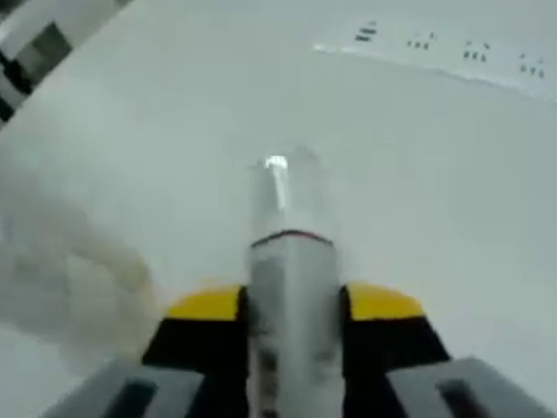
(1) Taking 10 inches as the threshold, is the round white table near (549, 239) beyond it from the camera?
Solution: No
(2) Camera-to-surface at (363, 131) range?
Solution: 7.2 inches
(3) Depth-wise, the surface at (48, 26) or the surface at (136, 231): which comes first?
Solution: The surface at (136, 231)
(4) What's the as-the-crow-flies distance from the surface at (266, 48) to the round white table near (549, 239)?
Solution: 9.7 inches
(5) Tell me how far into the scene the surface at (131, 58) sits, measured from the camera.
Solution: 13.3 inches
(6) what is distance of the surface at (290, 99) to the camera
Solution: 8.5 inches
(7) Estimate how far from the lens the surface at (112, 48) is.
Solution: 15.0 inches
